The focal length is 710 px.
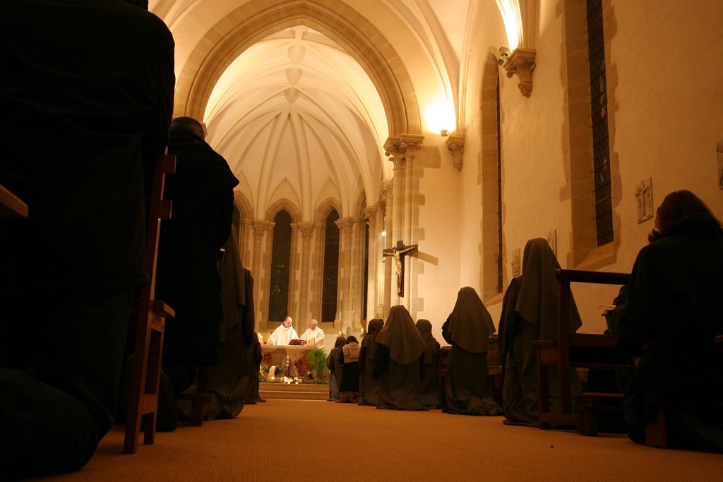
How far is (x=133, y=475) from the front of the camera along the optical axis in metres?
2.27

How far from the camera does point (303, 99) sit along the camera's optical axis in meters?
24.7

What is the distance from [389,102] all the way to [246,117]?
9378 millimetres

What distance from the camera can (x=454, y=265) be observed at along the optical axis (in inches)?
623

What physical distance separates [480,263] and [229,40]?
7655 millimetres

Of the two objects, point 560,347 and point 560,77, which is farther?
point 560,77

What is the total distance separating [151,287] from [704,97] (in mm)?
5428

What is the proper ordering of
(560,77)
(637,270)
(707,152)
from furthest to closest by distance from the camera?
(560,77)
(707,152)
(637,270)

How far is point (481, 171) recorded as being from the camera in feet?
46.6

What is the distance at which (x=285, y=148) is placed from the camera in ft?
90.6

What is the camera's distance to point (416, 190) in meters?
16.1

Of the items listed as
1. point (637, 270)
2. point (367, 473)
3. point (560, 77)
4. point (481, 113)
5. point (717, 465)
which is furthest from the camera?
point (481, 113)

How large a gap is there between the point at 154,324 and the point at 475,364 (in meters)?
6.25

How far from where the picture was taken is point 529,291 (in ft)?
20.3

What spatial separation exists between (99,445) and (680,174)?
575 cm

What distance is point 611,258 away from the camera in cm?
810

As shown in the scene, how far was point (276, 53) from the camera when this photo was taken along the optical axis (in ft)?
68.9

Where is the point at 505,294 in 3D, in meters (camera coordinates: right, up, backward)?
(1.33, -0.49, -6.53)

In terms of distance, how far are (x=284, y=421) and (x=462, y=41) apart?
39.8ft

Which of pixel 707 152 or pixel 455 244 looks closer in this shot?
pixel 707 152

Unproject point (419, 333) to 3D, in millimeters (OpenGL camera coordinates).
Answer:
(886, -1407, -10797)

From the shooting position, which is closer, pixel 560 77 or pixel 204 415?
pixel 204 415

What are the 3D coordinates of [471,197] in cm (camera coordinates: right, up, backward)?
(235, 92, -1520)
